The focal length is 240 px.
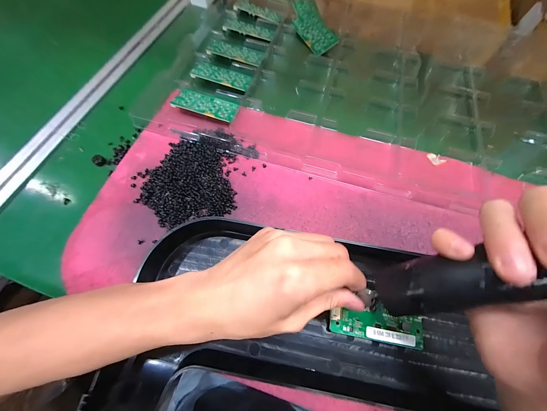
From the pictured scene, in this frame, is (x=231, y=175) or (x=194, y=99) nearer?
(x=231, y=175)

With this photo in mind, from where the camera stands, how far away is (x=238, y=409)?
341 millimetres

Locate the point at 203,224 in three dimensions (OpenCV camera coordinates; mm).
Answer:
(-86, 24, 290)

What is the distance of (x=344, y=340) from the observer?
0.244 metres

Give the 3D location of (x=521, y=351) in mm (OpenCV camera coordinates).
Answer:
(144, 85, 138)

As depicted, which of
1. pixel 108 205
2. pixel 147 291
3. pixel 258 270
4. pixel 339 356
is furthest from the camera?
pixel 108 205

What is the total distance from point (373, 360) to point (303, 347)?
7.1 centimetres

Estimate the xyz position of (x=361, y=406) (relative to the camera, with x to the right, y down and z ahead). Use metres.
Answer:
(0.084, 0.192, 0.227)

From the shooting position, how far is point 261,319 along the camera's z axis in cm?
15.4

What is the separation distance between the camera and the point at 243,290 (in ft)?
0.512

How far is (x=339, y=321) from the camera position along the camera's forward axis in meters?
0.244

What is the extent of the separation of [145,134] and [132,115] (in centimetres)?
3.3

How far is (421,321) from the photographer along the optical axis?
249 mm

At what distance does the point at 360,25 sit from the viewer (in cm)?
80.1

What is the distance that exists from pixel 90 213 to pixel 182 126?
16.5cm

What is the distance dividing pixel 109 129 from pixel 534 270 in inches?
17.68

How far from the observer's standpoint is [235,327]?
160mm

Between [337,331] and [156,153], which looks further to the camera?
[156,153]

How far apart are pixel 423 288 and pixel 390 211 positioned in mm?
178

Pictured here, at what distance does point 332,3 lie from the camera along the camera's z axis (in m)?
0.753

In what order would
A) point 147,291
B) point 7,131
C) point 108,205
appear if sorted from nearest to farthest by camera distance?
point 147,291, point 108,205, point 7,131

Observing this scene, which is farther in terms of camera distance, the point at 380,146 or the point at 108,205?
the point at 380,146

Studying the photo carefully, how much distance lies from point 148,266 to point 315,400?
20.7 cm
